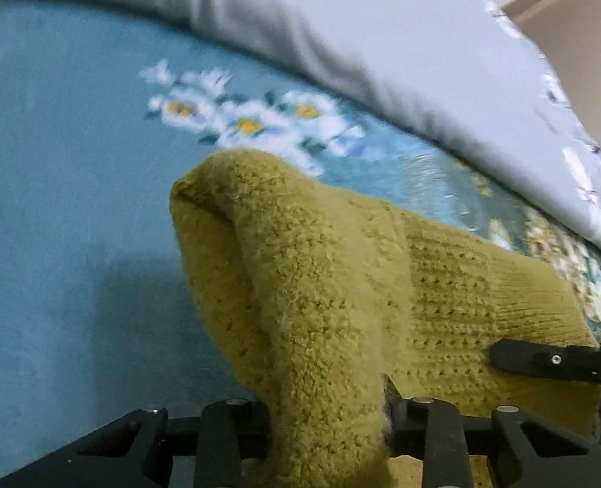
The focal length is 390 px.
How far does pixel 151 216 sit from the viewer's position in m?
0.27

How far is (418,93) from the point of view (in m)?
0.46

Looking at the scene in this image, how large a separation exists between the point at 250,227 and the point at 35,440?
0.617ft

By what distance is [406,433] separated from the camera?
90 millimetres

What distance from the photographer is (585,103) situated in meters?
2.09

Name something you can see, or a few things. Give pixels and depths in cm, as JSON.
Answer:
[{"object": "teal floral bedspread", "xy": [33, 233], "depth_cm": 21.6}]

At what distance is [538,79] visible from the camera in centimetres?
107.5

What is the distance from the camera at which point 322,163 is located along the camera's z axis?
1.256ft

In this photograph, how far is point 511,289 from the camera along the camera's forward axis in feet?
0.67

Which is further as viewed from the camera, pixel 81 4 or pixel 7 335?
pixel 81 4

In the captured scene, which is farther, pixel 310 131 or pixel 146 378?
pixel 310 131

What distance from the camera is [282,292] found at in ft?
0.36

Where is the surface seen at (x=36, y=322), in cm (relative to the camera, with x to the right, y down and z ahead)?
(-16.4, 4.2, 19.8)

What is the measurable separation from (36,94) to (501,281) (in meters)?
0.36

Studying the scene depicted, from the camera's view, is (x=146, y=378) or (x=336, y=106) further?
(x=336, y=106)

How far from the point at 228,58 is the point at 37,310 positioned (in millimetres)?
299

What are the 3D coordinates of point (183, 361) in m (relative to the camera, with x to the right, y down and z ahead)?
(-0.078, 0.075, 0.241)
